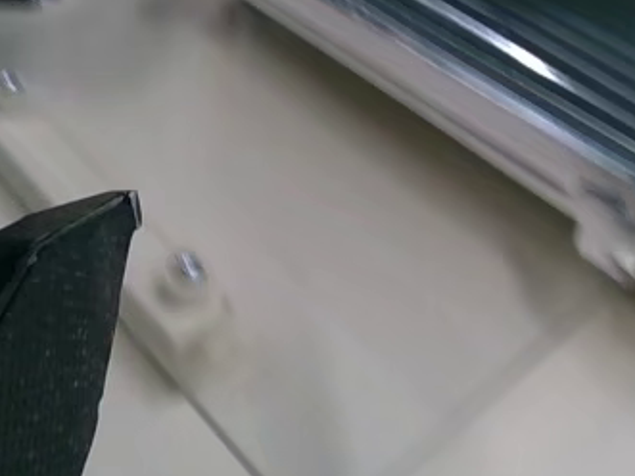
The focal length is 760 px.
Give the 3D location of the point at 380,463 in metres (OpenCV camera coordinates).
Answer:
(0.018, 0.061, 0.213)

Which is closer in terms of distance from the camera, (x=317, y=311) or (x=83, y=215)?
(x=83, y=215)

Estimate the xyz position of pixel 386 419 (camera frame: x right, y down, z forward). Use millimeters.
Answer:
(20, 52, 224)

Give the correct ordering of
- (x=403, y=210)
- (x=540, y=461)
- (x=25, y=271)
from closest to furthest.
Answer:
1. (x=25, y=271)
2. (x=540, y=461)
3. (x=403, y=210)

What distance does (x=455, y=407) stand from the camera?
0.229 meters

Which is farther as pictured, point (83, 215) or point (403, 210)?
point (403, 210)

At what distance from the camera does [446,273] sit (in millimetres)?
275

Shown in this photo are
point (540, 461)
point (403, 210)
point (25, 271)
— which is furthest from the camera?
point (403, 210)

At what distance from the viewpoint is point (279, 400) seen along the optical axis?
8.89 inches

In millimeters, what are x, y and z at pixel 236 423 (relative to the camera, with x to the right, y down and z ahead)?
(-22, 51, 219)

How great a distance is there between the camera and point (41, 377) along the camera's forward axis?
76 millimetres

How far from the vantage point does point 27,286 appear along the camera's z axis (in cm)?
7.4

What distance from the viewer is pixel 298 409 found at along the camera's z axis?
0.224 metres

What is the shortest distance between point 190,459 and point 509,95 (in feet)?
0.537

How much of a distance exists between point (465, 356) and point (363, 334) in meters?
0.033

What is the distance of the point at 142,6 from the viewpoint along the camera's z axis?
39.3cm

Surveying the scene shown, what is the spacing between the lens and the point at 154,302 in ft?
0.714

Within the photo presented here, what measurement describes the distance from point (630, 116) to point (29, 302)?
0.255 m

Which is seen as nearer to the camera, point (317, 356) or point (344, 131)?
point (317, 356)

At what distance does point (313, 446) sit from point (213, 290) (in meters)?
0.052

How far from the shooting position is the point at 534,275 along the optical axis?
0.910 ft

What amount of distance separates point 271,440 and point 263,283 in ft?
0.191

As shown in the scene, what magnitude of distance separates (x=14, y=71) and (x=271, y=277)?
0.500 ft
